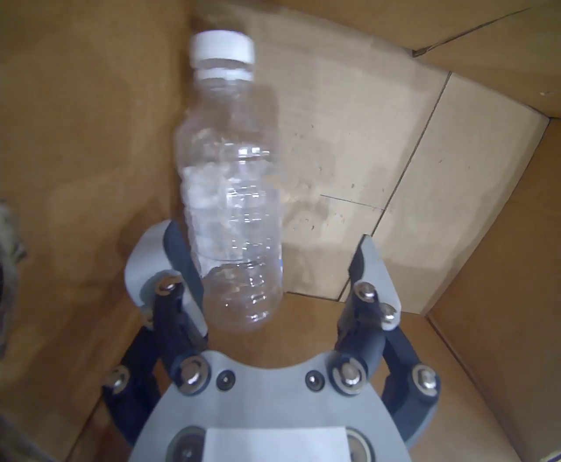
Input: From where this photo was taken, how far away is pixel x=345, y=344?
Output: about 2.8 in
Input: How far is pixel x=354, y=420 from me, looking through this camera?
Output: about 2.0 in
Input: How far into the scene is pixel x=356, y=317, counting from the camera?
Output: about 3.1 in
Input: How far off is pixel x=364, y=359 from whoever took this picture?
Output: about 2.6 in
Input: What's the length of the vector from pixel x=356, y=317 to pixel x=345, y=344?
Output: about 0.5 in
Input: From where this photo was taken, how far away is pixel x=340, y=364?
Output: about 2.4 in
Input: Could you tell me how far apart pixel x=340, y=364 and pixel x=354, y=420 really are?
Output: about 0.5 in
Input: Depth estimate for pixel x=184, y=438, please.
Output: about 1.9 in
